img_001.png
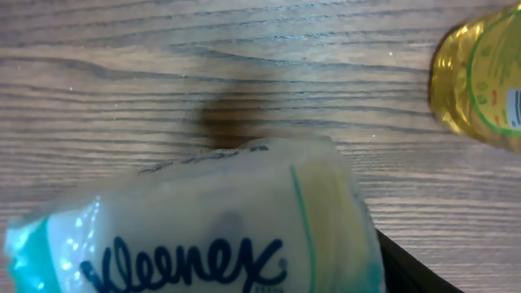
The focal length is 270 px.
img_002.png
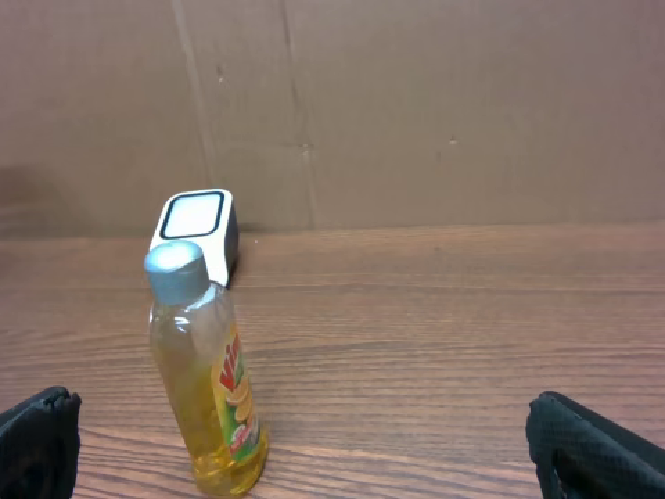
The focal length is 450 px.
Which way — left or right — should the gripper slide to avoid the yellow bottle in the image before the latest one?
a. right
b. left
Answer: b
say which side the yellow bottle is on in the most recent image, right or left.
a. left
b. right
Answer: a
